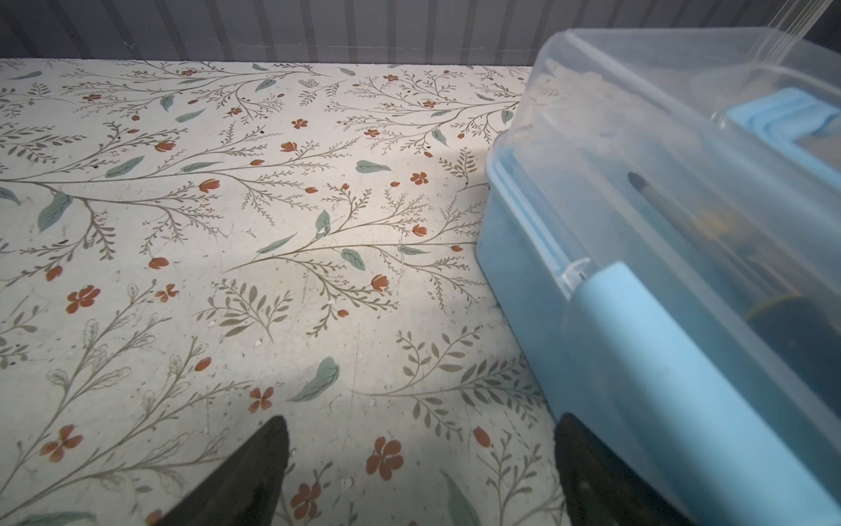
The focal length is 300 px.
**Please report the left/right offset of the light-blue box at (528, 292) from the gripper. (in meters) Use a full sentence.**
The side-to-side move that centers the gripper on the light-blue box at (528, 292) is 0.056 m right.

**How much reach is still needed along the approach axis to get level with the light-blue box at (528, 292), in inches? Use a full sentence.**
The approach-axis offset between the TCP and the light-blue box at (528, 292) is 2.6 in.

